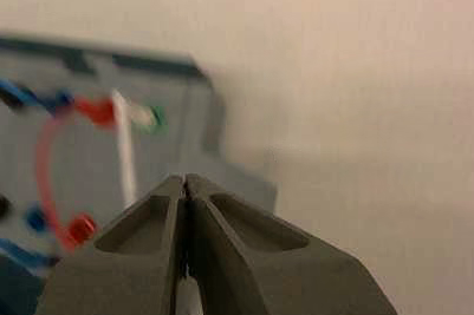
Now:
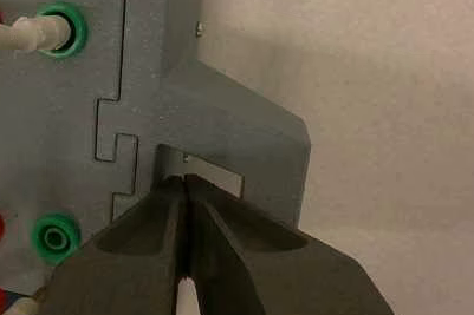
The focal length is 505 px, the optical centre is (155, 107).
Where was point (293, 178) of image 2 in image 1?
[268, 206]
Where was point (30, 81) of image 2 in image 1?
[128, 144]
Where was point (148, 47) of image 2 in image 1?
[194, 129]
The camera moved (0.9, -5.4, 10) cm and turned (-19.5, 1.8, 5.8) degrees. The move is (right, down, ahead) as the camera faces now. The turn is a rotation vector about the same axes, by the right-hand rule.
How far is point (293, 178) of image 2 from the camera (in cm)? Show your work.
Match in image 1: (268, 206)
Lens distortion: small
Without the rotation = (268, 206) rotated by (19.5, -1.8, -5.8) degrees = (251, 22)
Disparity in y = 22 − 178 = -156 px
Pixels from centre = 22 − 107 = -85 px
Depth = (focal length × move down − pixels from centre × move ahead) / disparity = (505 × (-5.4) − (-85) × 10) / (-156) = (-2727 − (-850)) / (-156) = -1877 / (-156) = 12.0 cm
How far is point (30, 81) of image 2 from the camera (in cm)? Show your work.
Match in image 1: (128, 144)
Lens distortion: small
Without the rotation = (128, 144) rotated by (19.5, -1.8, -5.8) degrees = (106, -28)
Disparity in y = -28 − 81 = -109 px
Pixels from centre = -28 − 107 = -135 px
Depth = (focal length × move down − pixels from centre × move ahead) / disparity = (505 × (-5.4) − (-135) × 10) / (-109) = (-2727 − (-1350)) / (-109) = -1377 / (-109) = 12.6 cm
